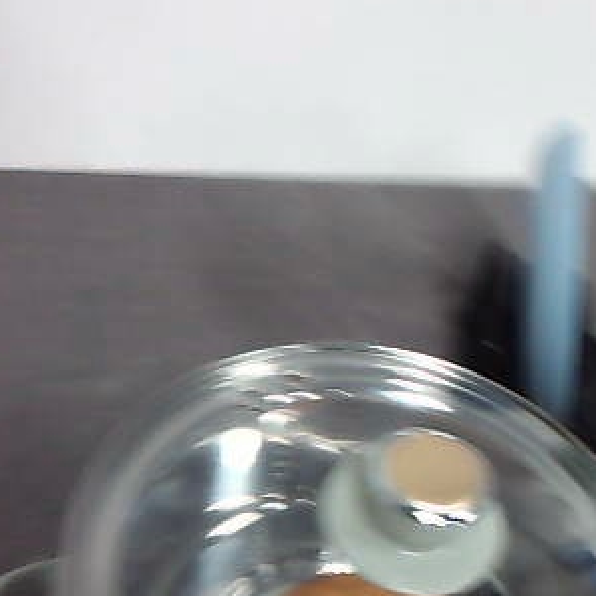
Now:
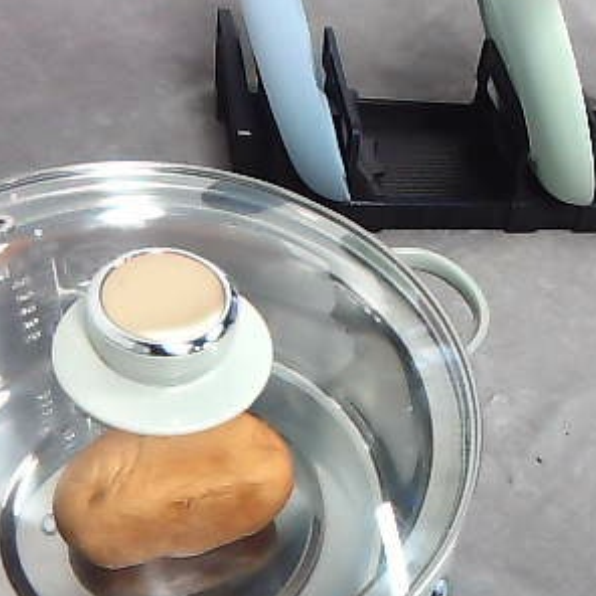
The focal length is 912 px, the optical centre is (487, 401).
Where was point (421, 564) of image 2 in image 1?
out of view
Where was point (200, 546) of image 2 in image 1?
out of view
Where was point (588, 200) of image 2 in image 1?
out of view
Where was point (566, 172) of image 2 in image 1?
out of view
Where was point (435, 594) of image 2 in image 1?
out of view
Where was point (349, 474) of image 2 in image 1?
out of view
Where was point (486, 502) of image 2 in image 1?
out of view
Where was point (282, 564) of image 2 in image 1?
out of view
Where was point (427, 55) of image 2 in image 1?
out of view
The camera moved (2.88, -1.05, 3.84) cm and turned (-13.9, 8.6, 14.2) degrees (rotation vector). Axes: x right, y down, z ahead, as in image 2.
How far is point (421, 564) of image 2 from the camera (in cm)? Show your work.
Match in image 1: out of view, so can't triangulate
Depth ≈ 33.9 cm
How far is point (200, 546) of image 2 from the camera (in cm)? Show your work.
Match in image 1: out of view, so can't triangulate
Depth ≈ 38.7 cm
